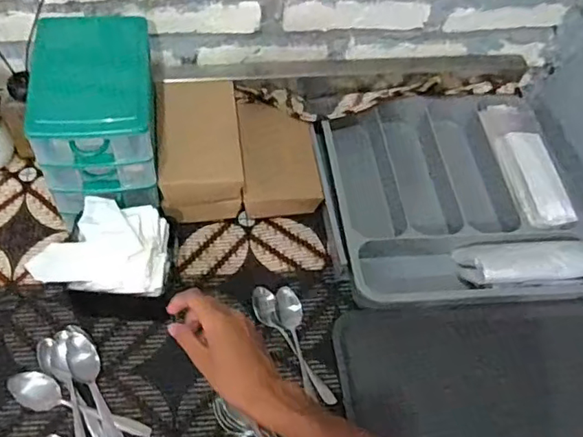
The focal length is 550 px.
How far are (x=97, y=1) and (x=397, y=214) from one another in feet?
1.61

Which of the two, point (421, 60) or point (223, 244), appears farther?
point (421, 60)

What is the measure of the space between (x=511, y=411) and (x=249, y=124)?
1.661 ft

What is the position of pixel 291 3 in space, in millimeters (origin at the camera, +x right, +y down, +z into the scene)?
(-6, -287, 761)

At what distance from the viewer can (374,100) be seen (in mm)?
848

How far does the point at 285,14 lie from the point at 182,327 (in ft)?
1.51

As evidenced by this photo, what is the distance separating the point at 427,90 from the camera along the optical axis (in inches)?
34.47

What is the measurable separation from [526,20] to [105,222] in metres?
0.66

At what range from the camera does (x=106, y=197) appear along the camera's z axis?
662 mm

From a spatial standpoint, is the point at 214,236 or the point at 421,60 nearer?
the point at 214,236

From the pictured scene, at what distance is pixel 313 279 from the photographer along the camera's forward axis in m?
0.73

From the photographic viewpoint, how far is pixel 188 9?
73.7 cm

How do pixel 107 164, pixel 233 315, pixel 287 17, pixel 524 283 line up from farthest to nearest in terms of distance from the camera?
1. pixel 287 17
2. pixel 524 283
3. pixel 107 164
4. pixel 233 315

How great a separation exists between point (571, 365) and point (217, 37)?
2.036ft

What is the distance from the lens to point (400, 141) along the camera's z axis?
851 mm

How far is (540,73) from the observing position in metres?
0.93

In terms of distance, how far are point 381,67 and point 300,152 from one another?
19.4cm

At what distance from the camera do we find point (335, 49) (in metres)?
0.83

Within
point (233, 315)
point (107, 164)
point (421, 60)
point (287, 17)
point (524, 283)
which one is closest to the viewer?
point (233, 315)

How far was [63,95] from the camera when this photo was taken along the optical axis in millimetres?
678

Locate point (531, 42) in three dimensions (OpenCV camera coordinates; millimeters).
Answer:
(350, -260, 889)

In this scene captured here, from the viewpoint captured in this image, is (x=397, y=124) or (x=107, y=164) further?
(x=397, y=124)

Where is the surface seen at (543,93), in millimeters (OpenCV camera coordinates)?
(397, -197, 956)
